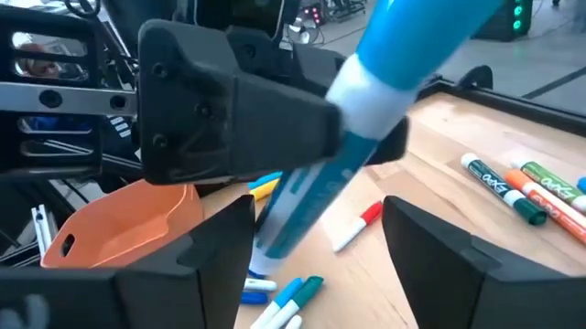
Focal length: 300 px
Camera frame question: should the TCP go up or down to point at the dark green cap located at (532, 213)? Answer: down
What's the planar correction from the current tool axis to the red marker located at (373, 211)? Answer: right: 3.4 inches, down: 5.1 inches
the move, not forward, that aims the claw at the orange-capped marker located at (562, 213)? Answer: right: 9.6 inches, down: 3.4 inches
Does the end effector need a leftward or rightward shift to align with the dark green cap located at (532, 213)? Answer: right
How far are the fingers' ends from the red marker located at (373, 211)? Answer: 10.8 inches
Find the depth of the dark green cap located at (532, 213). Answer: 11.3 inches
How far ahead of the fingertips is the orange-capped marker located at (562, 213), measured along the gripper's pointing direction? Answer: 5.8 inches
